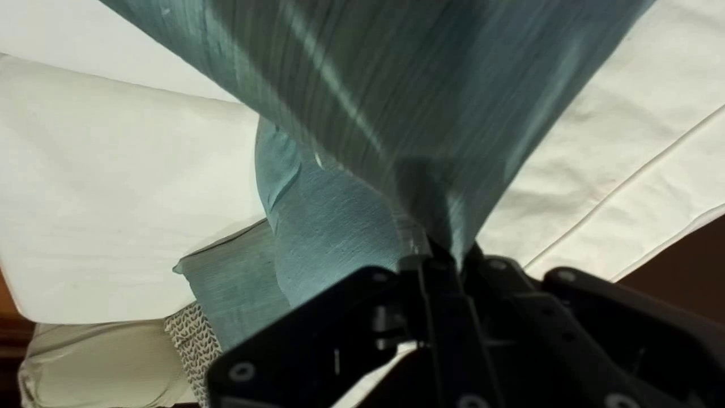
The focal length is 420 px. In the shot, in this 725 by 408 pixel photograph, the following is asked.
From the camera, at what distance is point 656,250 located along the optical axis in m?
0.51

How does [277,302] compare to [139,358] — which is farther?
[139,358]

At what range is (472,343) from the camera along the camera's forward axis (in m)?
0.09

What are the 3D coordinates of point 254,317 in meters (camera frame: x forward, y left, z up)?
(0.938, 0.253, -0.252)

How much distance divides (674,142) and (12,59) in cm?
82.9

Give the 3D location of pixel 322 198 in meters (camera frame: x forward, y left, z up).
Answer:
(0.584, 0.061, 0.010)

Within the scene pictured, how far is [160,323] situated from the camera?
51.23 inches

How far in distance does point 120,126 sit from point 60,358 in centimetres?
81.3

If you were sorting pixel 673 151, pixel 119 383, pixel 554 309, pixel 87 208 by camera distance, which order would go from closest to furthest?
pixel 554 309
pixel 673 151
pixel 87 208
pixel 119 383

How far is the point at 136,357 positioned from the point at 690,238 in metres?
1.35

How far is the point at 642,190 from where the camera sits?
0.47 meters

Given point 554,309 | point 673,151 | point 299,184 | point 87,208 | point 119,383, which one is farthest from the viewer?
point 119,383

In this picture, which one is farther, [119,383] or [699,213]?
[119,383]

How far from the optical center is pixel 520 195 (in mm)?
513

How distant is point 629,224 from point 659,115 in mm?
141

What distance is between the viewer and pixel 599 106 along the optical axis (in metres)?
0.43

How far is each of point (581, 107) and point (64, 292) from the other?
1.20 m

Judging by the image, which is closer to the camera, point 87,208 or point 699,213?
point 699,213

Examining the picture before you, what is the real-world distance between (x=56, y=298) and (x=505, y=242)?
1105 mm

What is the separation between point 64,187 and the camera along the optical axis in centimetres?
76.3

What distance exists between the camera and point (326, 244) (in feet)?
1.89

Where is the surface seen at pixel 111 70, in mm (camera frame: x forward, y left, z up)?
(611, 373, 198)

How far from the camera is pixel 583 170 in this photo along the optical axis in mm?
472
